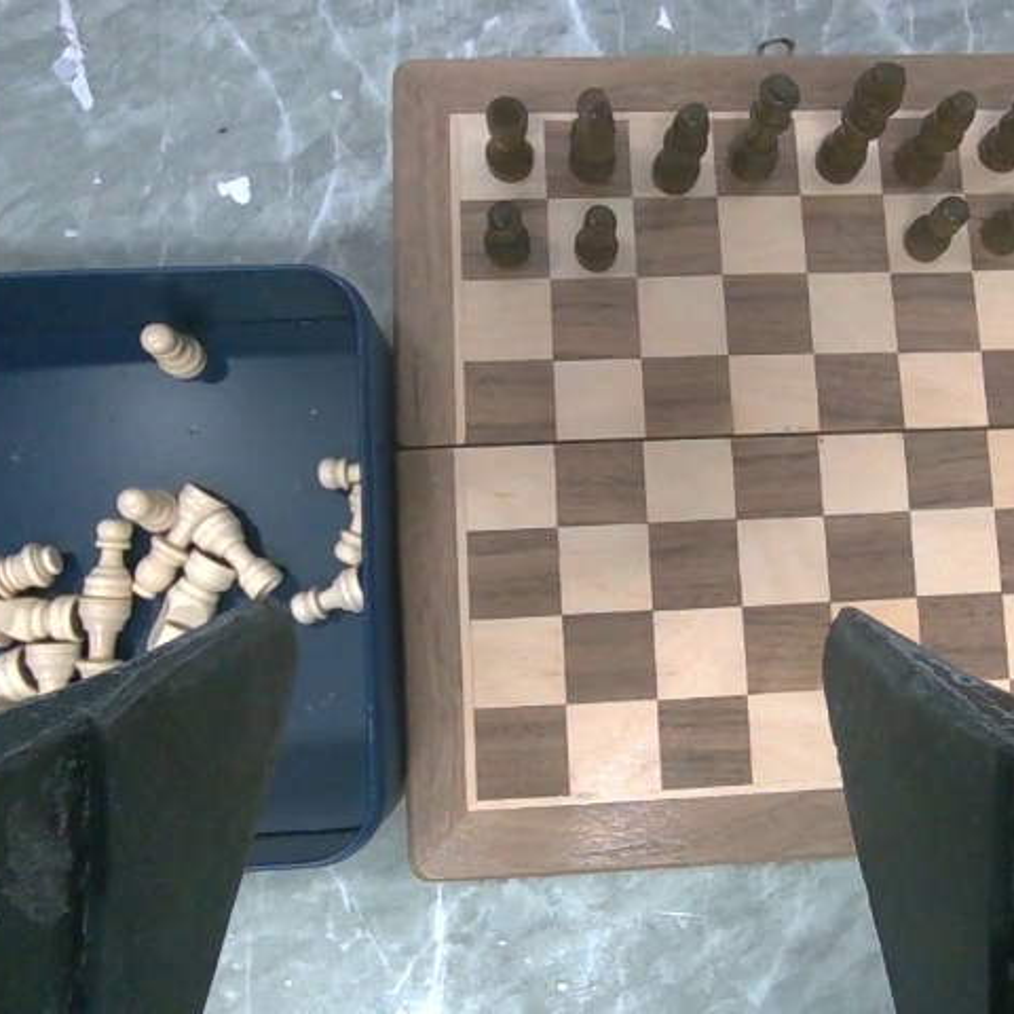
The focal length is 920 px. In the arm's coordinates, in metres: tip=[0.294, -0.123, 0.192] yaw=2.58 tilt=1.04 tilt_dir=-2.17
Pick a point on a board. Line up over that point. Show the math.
Board: at (799, 444)
Spot straight below the gripper: (549, 637)
Gap right in the picture ≈ 0.086 m
Gap up in the picture ≈ 0.067 m
Picture right, in the arm's axes = (cos(yaw), sin(yaw)) = (cos(2.58), sin(2.58)) = (-0.846, 0.533)
Picture up, in the arm's axes = (-sin(yaw), cos(yaw)) = (-0.533, -0.846)
Move = gap right × picture right + gap up × picture up = 0.086 × (-0.846, 0.533) + 0.067 × (-0.533, -0.846) = (-0.108, -0.011) m
Target = tip + move = (0.294, -0.123) + (-0.108, -0.011) = (0.186, -0.134) m
Distance to move = √((-0.108)² + (-0.011)²) = 0.109 m
Lined up already (within 0.02 m)? 0.109 ≥ 0.02, so no
